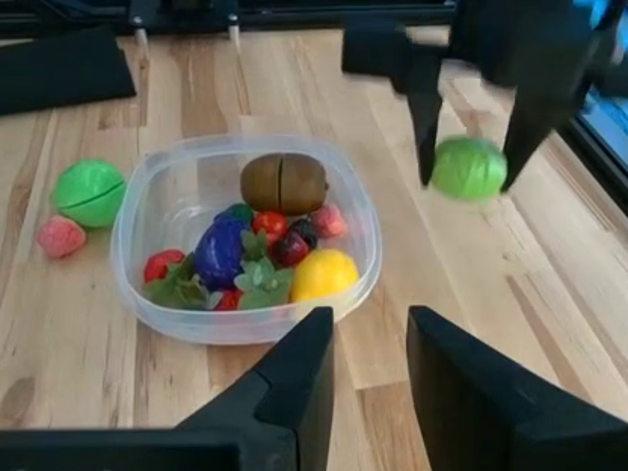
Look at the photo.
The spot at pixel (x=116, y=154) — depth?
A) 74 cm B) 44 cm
B) 44 cm

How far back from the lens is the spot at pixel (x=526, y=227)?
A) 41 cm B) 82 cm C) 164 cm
A) 41 cm

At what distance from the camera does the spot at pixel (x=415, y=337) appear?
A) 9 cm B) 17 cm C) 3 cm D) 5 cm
A) 9 cm

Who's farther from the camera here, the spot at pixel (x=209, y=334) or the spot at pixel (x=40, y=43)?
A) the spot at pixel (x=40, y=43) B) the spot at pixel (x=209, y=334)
A) the spot at pixel (x=40, y=43)

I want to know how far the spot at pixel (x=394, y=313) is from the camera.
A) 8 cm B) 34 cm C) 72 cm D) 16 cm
B) 34 cm

